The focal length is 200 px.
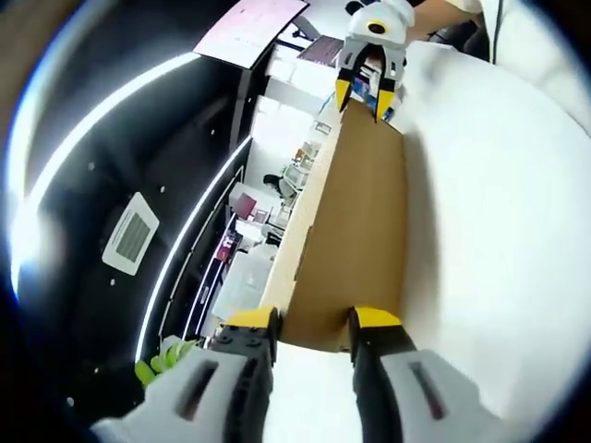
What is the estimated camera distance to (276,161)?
5.619m

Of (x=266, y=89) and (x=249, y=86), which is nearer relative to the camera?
(x=249, y=86)

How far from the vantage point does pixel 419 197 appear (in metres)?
0.185

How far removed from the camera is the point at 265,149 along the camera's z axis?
528.8cm

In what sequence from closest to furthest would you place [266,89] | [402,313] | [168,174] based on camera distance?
[402,313]
[168,174]
[266,89]

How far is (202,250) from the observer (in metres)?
4.919

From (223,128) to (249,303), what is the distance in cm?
372.4

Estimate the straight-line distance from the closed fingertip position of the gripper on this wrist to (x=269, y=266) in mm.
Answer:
1080

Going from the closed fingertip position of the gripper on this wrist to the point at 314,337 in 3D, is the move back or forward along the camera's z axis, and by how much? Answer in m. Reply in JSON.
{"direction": "back", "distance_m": 0.020}

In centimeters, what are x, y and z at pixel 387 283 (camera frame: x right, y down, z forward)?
(6.3, 4.8, 14.3)

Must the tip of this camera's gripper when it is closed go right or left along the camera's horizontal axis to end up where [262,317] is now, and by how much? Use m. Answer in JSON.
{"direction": "left", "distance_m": 0.023}

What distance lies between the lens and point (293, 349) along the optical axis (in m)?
0.319

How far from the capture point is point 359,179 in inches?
6.55

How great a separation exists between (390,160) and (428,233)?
10.0 cm

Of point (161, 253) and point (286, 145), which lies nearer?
point (161, 253)

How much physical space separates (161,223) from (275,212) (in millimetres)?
2360

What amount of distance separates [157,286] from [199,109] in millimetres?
3228

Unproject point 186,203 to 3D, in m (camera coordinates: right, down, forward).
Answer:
(-2.413, -0.404, 3.245)

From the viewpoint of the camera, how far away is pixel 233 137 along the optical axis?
4086mm

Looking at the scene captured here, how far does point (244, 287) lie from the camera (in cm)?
107.8

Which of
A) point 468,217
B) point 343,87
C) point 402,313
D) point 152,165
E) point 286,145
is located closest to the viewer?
point 468,217

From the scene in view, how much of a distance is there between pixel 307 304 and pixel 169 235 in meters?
3.855

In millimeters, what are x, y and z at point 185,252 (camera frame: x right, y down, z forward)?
(-3019, 685, 4002)

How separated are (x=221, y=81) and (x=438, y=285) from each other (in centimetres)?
373.2

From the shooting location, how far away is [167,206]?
2.627 meters

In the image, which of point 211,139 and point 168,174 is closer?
point 168,174

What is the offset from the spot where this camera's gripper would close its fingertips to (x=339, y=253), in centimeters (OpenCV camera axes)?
(2.3, -3.1, 0.7)
